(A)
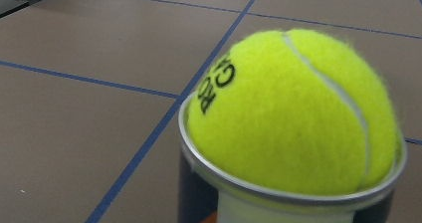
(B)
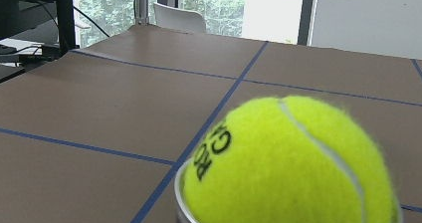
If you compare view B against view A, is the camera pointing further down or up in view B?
up
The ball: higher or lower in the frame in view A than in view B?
higher
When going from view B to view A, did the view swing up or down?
down
